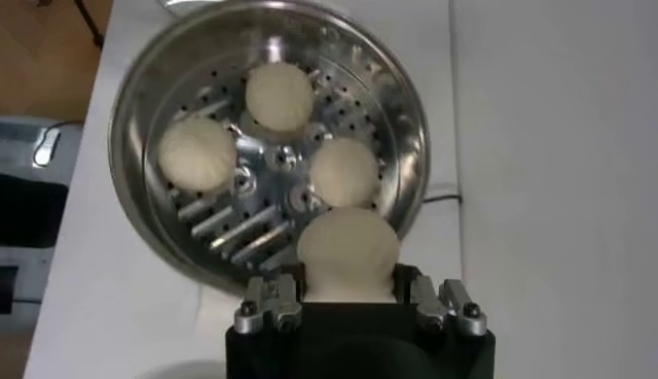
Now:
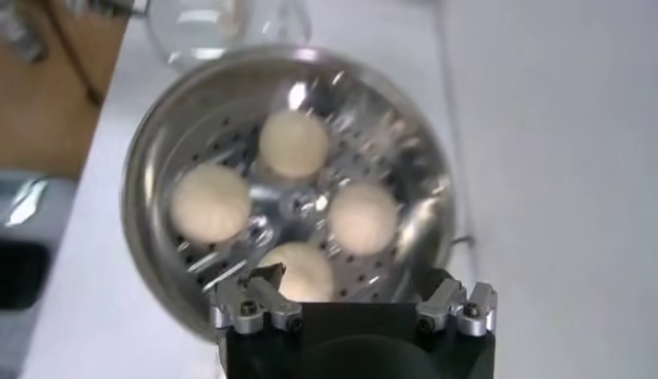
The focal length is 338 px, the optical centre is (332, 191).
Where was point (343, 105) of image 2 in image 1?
[331, 58]
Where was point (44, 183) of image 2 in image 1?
[57, 131]
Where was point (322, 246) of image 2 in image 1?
[304, 198]
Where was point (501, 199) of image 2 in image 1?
[496, 157]
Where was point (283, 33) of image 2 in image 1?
out of view
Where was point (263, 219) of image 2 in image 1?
[249, 171]
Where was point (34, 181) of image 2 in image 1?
[48, 128]
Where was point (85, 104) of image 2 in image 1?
[92, 50]
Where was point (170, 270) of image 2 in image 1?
[161, 215]
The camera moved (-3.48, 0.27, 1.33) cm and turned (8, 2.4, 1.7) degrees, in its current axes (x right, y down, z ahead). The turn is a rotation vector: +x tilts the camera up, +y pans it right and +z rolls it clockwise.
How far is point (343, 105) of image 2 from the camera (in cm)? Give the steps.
Same point in image 1: (331, 58)
Lens distortion: small
Corrected for the turn = (331, 58) rotated by (-8, -2.4, -1.7) degrees = (314, 110)
Disparity in x = 314 - 343 = -29 px
Pixels from centre = 314 - 332 = -18 px
Depth = (focal length × move right - pixels from centre × move ahead) / disparity = (338 × (-3.48) - (-18) × 1.33) / (-29) = (-1176.24 - (-23.94)) / (-29) = -1152.3 / (-29) = 39.7 cm
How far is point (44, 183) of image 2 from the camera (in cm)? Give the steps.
Same point in image 1: (57, 131)
Lens distortion: small
Corrected for the turn = (57, 131) rotated by (-8, -2.4, -1.7) degrees = (36, 186)
Disparity in x = 36 - 44 = -8 px, too small to triangulate
Depth ≈ 91.5 cm
